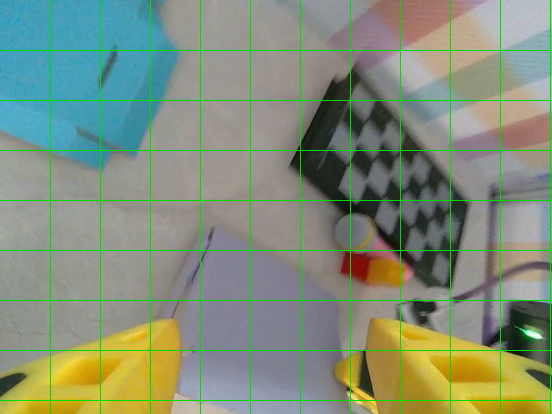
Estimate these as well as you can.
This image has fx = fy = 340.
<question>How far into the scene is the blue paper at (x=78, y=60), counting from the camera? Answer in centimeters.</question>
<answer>29.4</answer>
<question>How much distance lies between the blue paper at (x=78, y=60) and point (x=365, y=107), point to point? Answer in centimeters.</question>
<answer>36.5</answer>
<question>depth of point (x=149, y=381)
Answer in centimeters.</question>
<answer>7.1</answer>
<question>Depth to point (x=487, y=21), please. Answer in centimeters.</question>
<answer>44.4</answer>
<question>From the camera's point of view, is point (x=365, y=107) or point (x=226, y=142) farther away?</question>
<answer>point (x=365, y=107)</answer>
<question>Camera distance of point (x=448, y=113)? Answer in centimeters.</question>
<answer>62.0</answer>
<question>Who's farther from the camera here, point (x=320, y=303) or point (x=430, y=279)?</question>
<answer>point (x=430, y=279)</answer>
